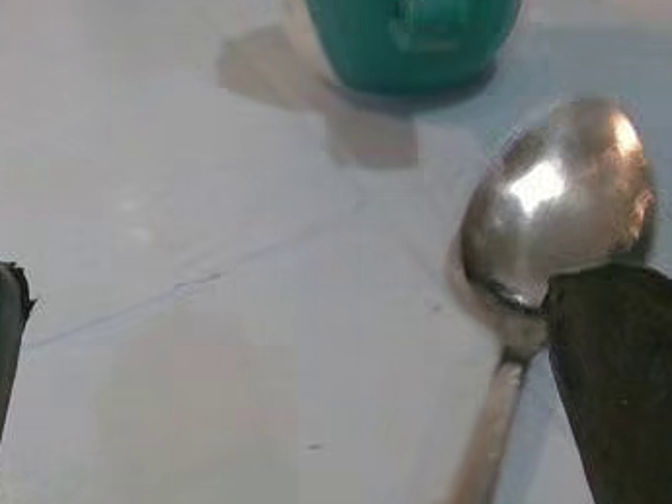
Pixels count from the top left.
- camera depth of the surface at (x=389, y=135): 236 millimeters.
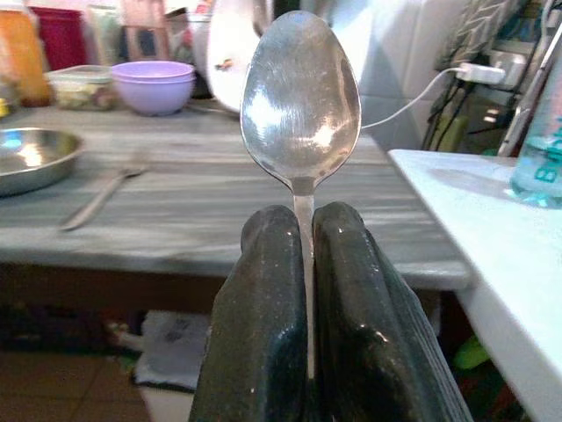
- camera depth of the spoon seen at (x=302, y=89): 123 millimeters.
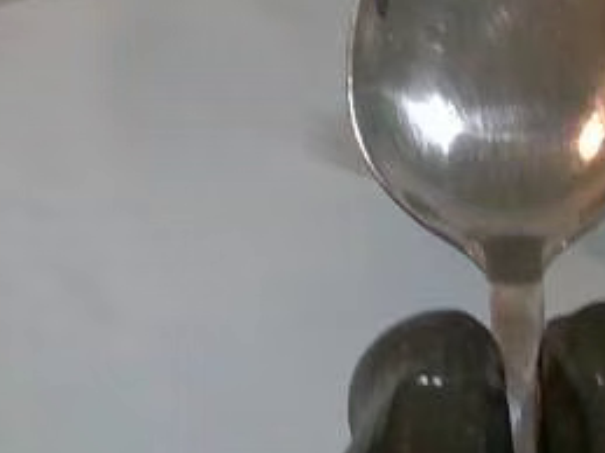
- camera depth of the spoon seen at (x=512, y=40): 121 millimeters.
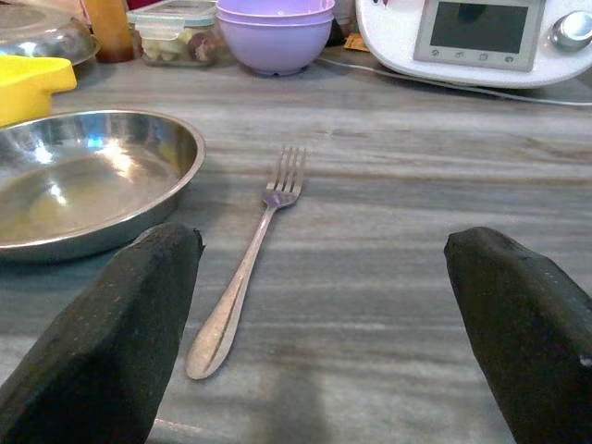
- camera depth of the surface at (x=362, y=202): 235 millimeters.
